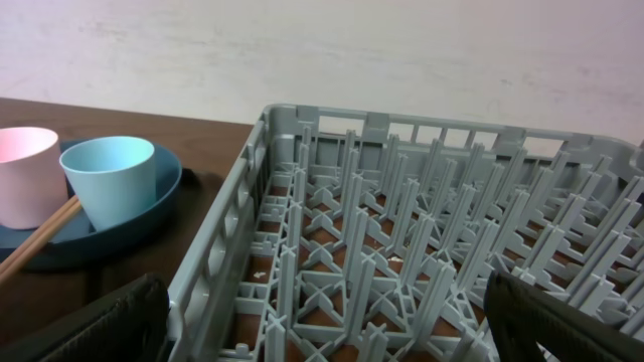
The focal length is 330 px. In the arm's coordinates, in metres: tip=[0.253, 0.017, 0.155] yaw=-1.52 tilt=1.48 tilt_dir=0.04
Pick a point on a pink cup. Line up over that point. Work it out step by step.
Pink cup: at (32, 174)
Spot straight below the gripper: below the image
Error right in the image ≈ -0.253 m
Error up in the image ≈ 0.187 m
Image right, in the arm's axes = (cos(yaw), sin(yaw)) = (cos(-1.52), sin(-1.52)) = (0.051, -0.999)
Image up, in the arm's axes = (-sin(yaw), cos(yaw)) = (0.999, 0.051)
Move = error right × image right + error up × image up = -0.253 × (0.051, -0.999) + 0.187 × (0.999, 0.051) = (0.174, 0.262) m
Target = tip + move = (0.253, 0.017) + (0.174, 0.262) = (0.427, 0.279) m
Distance to move = √(0.174² + 0.262²) = 0.315 m
Lined up before moving (within 0.02 m)? 0.315 ≥ 0.02, so no
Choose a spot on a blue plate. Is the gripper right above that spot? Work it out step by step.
Blue plate: at (78, 245)
Spot straight below the gripper: below the image
Error right in the image ≈ -0.191 m
Error up in the image ≈ 0.137 m
Image right, in the arm's axes = (cos(yaw), sin(yaw)) = (cos(-1.52), sin(-1.52)) = (0.051, -0.999)
Image up, in the arm's axes = (-sin(yaw), cos(yaw)) = (0.999, 0.051)
Move = error right × image right + error up × image up = -0.191 × (0.051, -0.999) + 0.137 × (0.999, 0.051) = (0.127, 0.198) m
Target = tip + move = (0.253, 0.017) + (0.127, 0.198) = (0.380, 0.215) m
Distance to move = √(0.127² + 0.198²) = 0.235 m
Lined up (within 0.02 m)? 0.235 ≥ 0.02, so no
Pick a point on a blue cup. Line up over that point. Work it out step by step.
Blue cup: at (124, 175)
Spot straight below the gripper: below the image
Error right in the image ≈ -0.166 m
Error up in the image ≈ 0.180 m
Image right, in the arm's axes = (cos(yaw), sin(yaw)) = (cos(-1.52), sin(-1.52)) = (0.051, -0.999)
Image up, in the arm's axes = (-sin(yaw), cos(yaw)) = (0.999, 0.051)
Move = error right × image right + error up × image up = -0.166 × (0.051, -0.999) + 0.180 × (0.999, 0.051) = (0.171, 0.175) m
Target = tip + move = (0.253, 0.017) + (0.171, 0.175) = (0.424, 0.192) m
Distance to move = √(0.171² + 0.175²) = 0.245 m
Lined up before moving (within 0.02 m)? 0.245 ≥ 0.02, so no
